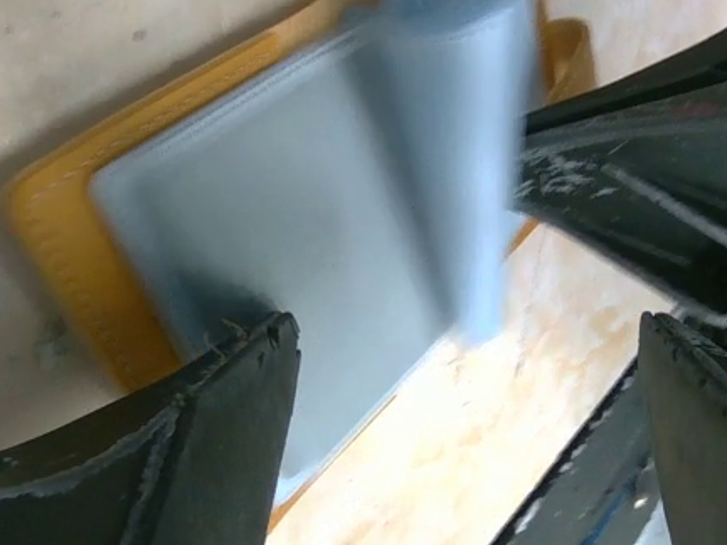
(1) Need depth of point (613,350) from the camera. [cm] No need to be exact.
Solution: around 33 centimeters
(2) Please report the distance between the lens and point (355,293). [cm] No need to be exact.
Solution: around 17 centimeters
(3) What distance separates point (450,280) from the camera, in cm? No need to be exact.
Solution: around 19 centimeters
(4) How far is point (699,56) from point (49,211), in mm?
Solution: around 151 millimeters
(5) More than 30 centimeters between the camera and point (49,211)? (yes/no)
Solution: no
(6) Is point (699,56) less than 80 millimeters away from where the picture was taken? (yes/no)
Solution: no
